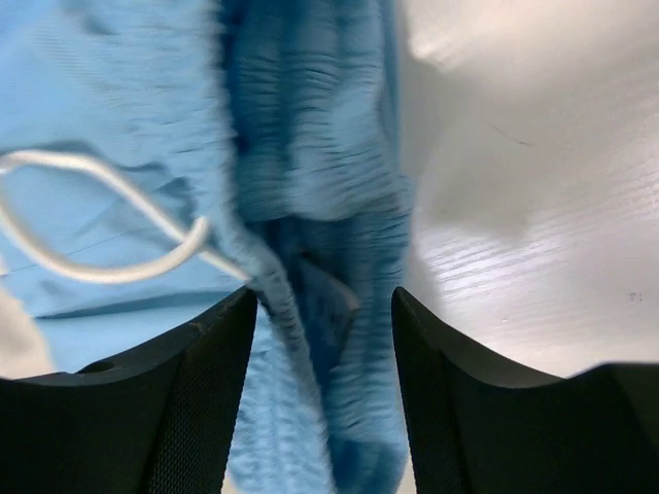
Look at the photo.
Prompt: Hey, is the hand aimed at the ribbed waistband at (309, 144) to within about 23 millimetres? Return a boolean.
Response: False

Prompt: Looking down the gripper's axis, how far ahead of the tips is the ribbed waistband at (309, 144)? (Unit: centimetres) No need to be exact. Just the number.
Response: 3

